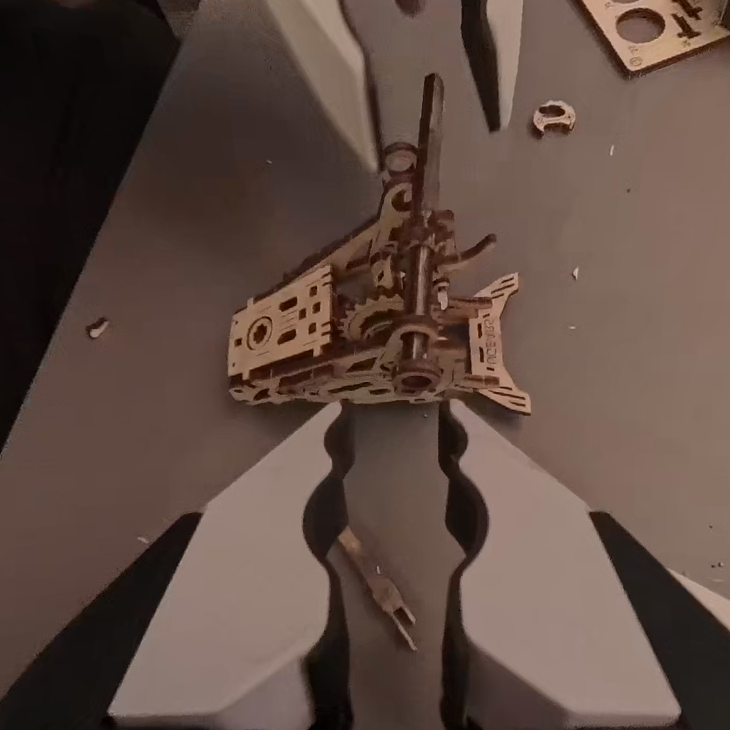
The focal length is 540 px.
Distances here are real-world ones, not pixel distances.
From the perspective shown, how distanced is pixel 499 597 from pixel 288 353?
0.13 metres

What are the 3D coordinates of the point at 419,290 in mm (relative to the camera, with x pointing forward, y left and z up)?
(152, -16, 19)

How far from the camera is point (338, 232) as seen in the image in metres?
0.25

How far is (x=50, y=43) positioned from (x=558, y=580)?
36.7 centimetres

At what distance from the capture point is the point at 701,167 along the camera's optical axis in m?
0.23

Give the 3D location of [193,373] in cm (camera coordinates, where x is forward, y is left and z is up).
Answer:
(23.1, 6.9, -0.6)

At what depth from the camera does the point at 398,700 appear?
161 mm

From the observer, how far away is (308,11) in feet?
0.50

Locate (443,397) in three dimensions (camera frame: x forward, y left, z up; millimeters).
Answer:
(203, -31, -14)

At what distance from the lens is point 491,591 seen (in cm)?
7.3

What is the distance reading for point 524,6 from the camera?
11.36 inches

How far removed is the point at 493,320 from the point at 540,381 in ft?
0.10

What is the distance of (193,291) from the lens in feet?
0.82

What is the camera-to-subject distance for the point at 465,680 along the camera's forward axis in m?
0.07

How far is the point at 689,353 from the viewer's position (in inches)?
7.77

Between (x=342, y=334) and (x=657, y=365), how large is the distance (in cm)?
11.9
